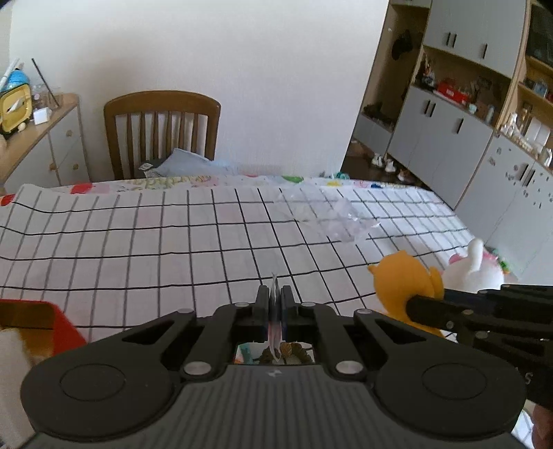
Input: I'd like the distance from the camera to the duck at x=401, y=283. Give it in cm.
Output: Around 17 cm.
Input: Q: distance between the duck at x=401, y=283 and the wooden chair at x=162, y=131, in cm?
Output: About 98 cm apart.
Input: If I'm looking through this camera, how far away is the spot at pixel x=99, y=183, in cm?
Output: That's 37 cm.
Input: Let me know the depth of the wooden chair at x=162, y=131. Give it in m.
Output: Maybe 0.89 m.
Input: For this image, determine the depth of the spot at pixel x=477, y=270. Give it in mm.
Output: I'd estimate 251 mm.
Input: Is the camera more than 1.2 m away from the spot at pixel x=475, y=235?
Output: yes
